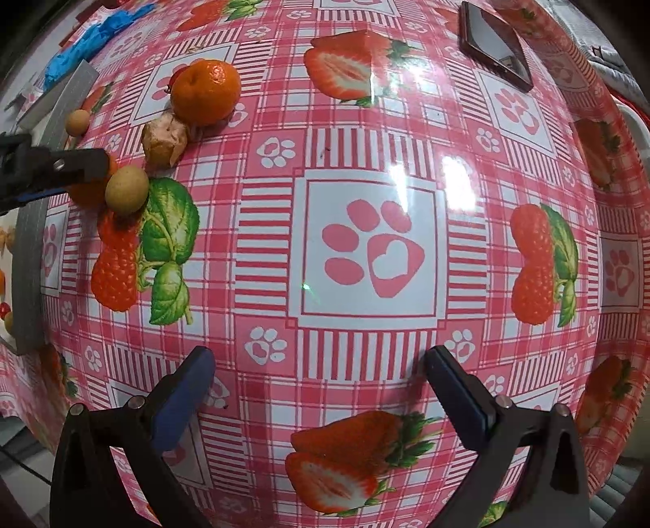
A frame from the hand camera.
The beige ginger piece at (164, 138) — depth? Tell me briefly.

Close to 94 millimetres.

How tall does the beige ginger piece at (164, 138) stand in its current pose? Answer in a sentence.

Its top is 24 millimetres up.

